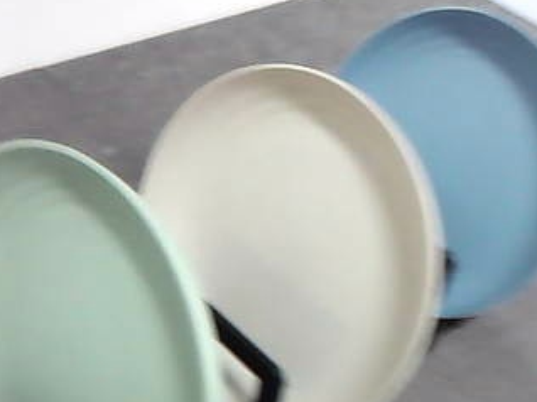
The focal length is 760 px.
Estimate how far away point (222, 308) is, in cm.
45.7
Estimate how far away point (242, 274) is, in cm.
45.0
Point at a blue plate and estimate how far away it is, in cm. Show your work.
Pixel: (480, 98)
Opposite edges: (427, 10), (536, 274)
Span in pixels = sqrt((536 - 427)**2 + (274 - 10)**2) = 286 px
Real span ~ 18.8 cm
Depth = focal length * real span / span in pixels = 760 * 18.8 / 286 = 50.0 cm
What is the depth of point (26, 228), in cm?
37.1
